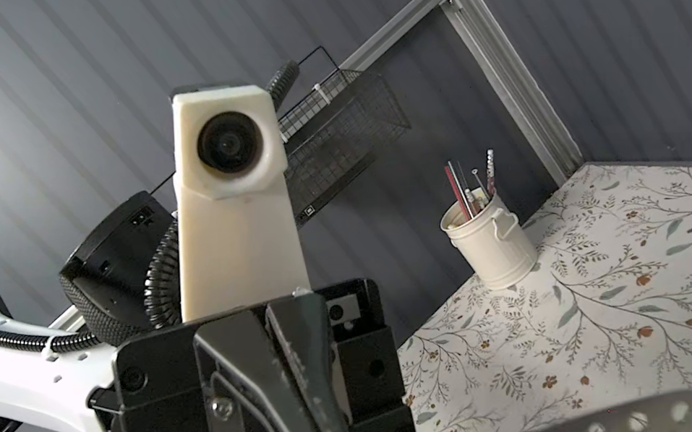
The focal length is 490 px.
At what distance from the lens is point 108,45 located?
71.3cm

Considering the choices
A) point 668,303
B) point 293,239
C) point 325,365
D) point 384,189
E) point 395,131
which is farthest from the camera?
point 384,189

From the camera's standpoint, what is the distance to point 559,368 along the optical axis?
52.6 cm

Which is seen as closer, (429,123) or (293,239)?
(293,239)

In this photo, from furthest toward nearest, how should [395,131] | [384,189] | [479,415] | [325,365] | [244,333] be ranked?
[384,189] → [395,131] → [479,415] → [244,333] → [325,365]

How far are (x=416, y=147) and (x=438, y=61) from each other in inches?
5.56

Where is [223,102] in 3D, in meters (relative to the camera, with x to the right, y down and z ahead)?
(-0.040, -0.034, 0.158)

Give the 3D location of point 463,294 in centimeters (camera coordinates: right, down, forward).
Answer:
(18.7, 11.7, 77.9)

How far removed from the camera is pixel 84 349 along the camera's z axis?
0.35 metres

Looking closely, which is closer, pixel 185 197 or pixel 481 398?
pixel 185 197

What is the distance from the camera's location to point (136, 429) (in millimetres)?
161

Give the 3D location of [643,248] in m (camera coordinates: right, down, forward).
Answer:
(0.352, 0.035, 0.574)

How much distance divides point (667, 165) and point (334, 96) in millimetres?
487

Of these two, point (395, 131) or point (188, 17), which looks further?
point (188, 17)

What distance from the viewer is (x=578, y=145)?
0.86 meters

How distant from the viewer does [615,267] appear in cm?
58.2

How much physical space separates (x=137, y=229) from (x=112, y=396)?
12.3 centimetres

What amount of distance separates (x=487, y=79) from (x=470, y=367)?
47.6 centimetres

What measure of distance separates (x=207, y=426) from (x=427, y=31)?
771 millimetres

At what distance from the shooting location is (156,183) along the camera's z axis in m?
0.75

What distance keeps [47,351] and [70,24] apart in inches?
20.63

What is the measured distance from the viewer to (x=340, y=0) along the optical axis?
0.78 metres

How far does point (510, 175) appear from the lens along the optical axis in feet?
2.88
